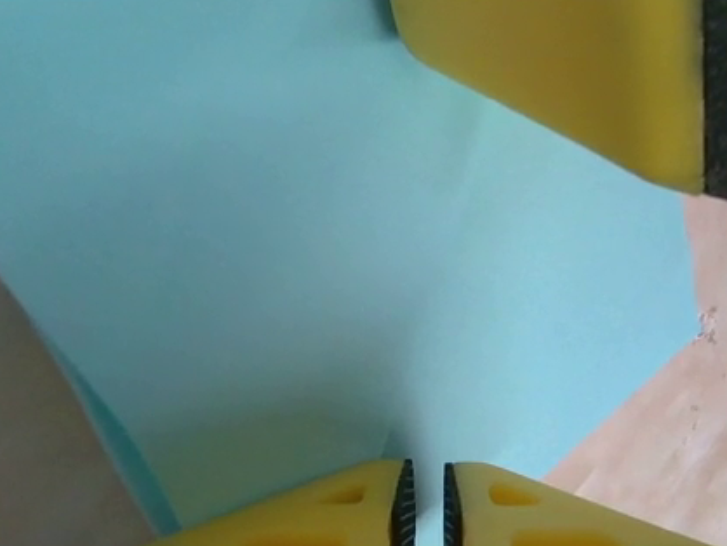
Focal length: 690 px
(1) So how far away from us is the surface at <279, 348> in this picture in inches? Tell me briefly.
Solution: About 3 inches.
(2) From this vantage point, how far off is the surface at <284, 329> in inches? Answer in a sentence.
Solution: The surface at <284, 329> sits about 3 inches away.
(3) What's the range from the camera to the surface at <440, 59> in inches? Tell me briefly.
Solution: Around 3 inches.
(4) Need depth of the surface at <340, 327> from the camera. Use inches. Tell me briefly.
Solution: Maybe 3 inches.
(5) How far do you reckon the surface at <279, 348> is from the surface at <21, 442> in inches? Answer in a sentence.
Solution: They're about 1 inch apart.
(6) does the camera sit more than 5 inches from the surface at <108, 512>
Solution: No
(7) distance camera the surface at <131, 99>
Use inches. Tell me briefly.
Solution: 3 inches or so.
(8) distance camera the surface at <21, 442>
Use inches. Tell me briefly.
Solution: 3 inches or so.
